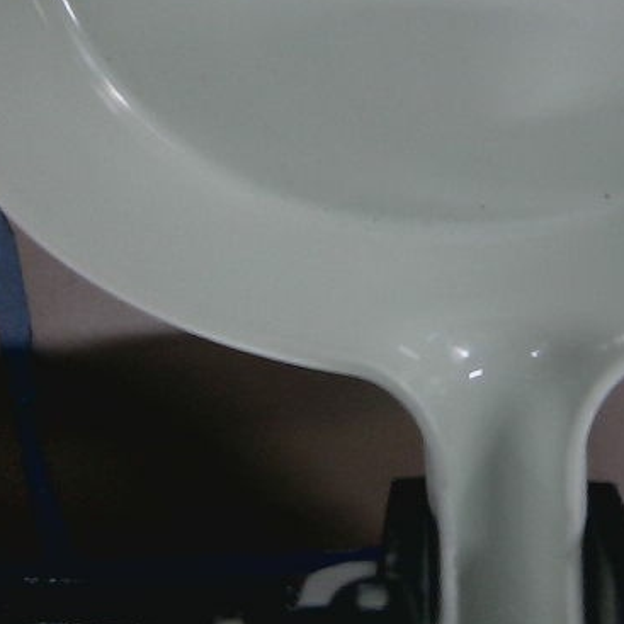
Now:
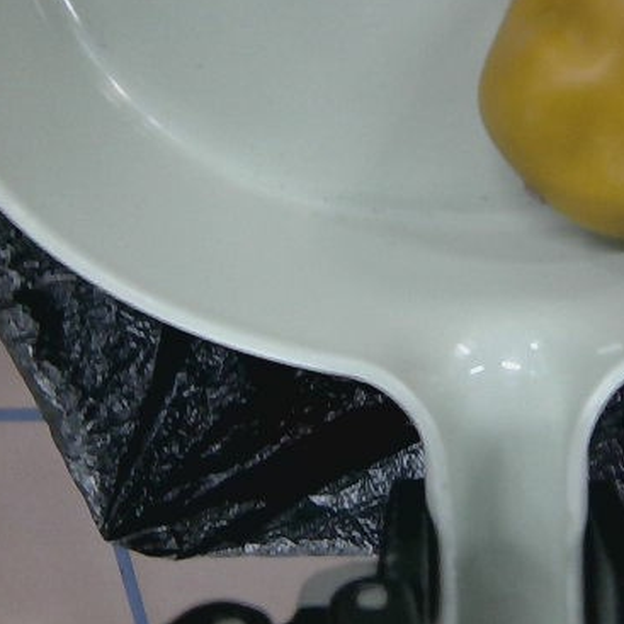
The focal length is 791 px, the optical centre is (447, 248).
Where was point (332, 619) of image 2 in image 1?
on the gripper
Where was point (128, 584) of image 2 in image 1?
out of view
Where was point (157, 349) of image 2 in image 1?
out of view
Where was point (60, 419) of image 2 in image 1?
out of view
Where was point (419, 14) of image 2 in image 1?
out of view
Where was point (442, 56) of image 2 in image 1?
out of view
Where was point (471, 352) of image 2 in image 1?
moved
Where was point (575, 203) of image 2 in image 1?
out of view
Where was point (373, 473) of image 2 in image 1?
out of view
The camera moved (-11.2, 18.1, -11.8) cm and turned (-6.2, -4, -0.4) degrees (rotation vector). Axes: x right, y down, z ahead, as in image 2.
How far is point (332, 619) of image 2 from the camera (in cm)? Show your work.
Same point in image 1: it moves with the camera, so can't triangulate
Depth ≈ 11.0 cm
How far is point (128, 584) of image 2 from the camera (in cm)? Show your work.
Same point in image 1: out of view, so can't triangulate
Depth ≈ 56.1 cm
